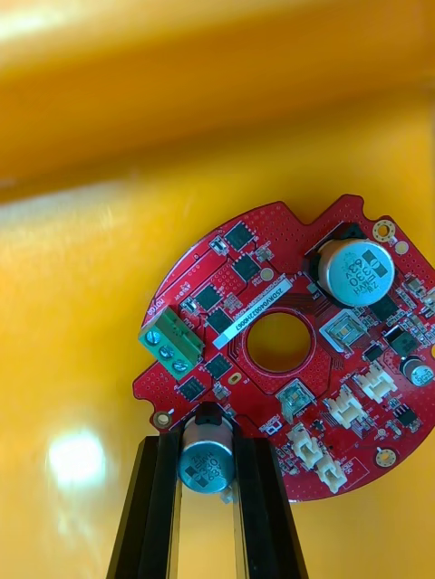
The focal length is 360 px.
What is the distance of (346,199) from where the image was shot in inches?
4.11

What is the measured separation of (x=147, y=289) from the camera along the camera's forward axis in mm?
111

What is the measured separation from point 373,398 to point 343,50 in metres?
0.103

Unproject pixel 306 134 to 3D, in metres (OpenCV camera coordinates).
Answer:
(0.029, -0.043, 0.103)

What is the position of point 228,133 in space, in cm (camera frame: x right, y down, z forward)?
(0.6, -4.2, 10.1)

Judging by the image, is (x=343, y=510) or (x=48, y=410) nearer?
(x=48, y=410)

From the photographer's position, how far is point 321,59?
0.098m

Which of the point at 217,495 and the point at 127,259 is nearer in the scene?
the point at 127,259

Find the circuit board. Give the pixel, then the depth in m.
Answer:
[244, 271], 0.103 m

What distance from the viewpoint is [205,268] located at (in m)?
0.103

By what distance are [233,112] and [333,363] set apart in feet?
0.262

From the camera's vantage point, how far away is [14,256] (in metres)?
0.103

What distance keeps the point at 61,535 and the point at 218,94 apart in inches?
6.46

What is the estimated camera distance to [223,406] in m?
0.112

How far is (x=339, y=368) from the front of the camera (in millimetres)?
110

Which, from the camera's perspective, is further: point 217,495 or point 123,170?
point 217,495

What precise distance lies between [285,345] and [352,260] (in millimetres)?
34

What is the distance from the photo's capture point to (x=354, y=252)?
0.295ft
